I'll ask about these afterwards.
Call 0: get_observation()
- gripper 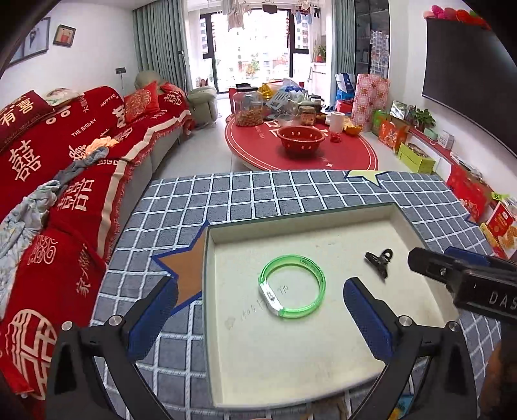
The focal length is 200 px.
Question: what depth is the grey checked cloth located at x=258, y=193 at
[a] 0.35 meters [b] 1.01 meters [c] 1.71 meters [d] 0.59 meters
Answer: [a]

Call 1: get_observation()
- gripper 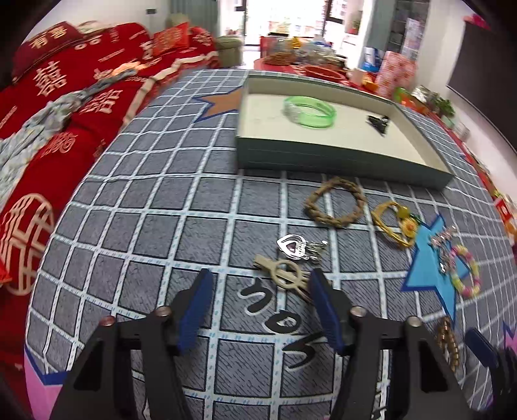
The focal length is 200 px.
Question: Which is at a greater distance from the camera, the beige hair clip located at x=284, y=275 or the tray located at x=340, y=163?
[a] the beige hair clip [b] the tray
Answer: [b]

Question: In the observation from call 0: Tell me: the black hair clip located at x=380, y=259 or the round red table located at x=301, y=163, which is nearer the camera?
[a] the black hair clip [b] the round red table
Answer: [a]

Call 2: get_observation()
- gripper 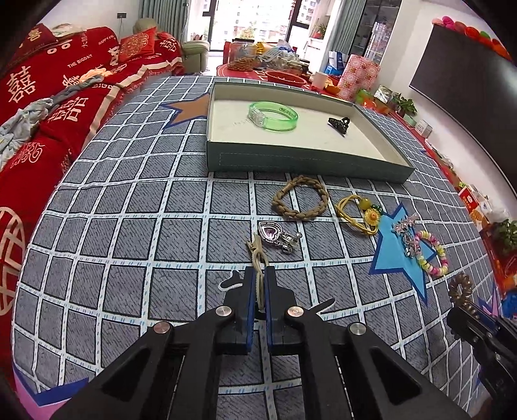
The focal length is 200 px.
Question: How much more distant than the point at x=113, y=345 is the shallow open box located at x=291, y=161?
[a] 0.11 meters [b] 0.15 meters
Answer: [a]

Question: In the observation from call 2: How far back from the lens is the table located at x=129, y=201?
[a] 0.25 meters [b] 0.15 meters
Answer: [b]

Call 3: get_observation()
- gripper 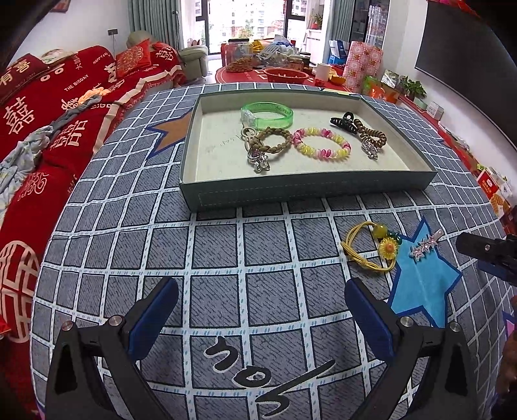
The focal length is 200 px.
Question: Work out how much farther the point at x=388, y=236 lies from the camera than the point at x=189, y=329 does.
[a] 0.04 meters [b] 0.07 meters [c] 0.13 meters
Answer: [a]

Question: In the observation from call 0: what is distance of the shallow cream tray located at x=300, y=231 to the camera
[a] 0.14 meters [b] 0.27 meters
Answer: [b]

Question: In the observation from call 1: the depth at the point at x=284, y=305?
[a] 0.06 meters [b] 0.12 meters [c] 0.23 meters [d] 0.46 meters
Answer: [b]

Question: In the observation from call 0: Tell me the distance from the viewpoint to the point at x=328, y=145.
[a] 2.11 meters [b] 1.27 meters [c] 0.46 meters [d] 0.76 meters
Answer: [d]

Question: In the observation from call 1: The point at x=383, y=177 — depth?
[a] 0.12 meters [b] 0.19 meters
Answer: [b]

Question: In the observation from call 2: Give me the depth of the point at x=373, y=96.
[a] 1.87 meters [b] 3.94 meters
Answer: [a]

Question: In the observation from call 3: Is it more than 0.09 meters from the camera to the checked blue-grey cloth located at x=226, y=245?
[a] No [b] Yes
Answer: [b]

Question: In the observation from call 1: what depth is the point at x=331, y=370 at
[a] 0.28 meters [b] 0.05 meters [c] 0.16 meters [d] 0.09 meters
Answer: [d]

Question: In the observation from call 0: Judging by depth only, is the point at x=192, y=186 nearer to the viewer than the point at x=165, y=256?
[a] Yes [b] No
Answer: [b]

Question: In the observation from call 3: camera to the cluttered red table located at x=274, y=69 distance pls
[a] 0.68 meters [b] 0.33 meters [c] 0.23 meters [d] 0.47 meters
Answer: [a]

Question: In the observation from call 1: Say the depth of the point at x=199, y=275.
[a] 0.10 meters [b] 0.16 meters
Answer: [a]

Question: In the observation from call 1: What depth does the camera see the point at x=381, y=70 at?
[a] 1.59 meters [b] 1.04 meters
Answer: [a]

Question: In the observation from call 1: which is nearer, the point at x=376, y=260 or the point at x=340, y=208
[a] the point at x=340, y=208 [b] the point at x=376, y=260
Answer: [b]

